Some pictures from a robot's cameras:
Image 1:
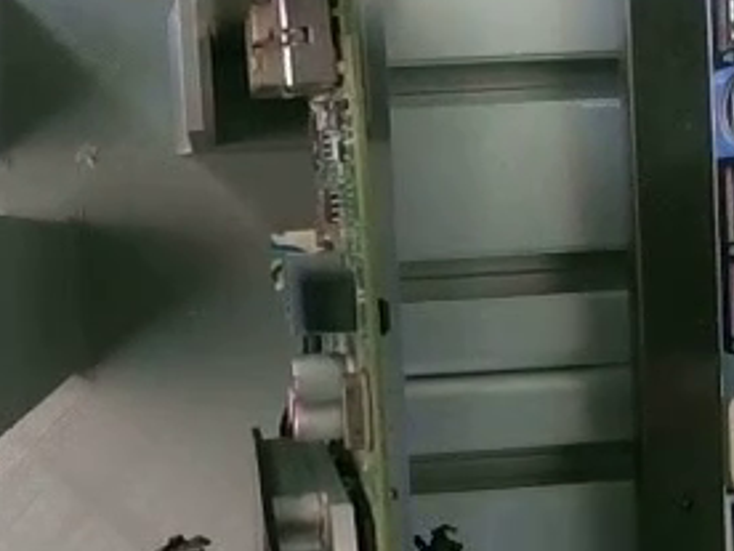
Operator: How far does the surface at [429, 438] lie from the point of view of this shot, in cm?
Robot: Approx. 21.8 cm
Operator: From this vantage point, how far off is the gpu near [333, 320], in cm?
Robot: Approx. 13.5 cm
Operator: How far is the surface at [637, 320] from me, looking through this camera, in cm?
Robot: Approx. 20.8 cm
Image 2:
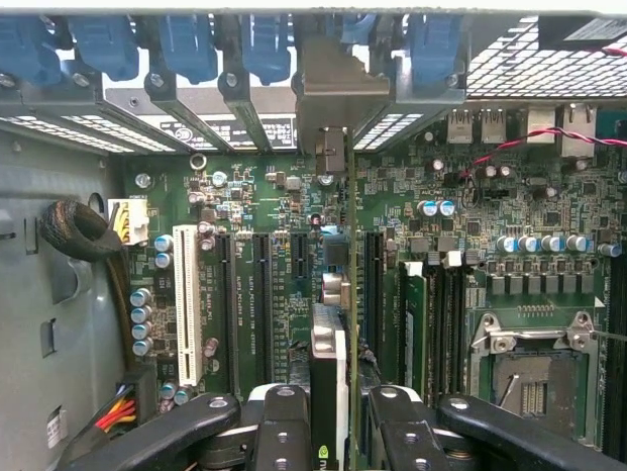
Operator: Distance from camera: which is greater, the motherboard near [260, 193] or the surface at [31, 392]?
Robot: The motherboard near [260, 193]
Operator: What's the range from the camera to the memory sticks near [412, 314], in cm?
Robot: Approx. 20.8 cm
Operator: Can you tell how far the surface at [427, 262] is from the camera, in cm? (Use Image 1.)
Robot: Approx. 21.6 cm
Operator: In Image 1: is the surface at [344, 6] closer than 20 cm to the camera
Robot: Yes
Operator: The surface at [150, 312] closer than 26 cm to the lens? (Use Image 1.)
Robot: Yes
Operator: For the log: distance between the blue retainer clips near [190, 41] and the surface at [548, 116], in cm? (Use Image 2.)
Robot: Approx. 17.6 cm
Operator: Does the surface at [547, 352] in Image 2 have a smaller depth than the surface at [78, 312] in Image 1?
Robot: No
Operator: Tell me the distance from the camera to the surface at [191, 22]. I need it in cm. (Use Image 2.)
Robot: Approx. 9.3 cm
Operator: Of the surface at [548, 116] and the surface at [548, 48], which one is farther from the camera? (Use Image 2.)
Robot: The surface at [548, 116]
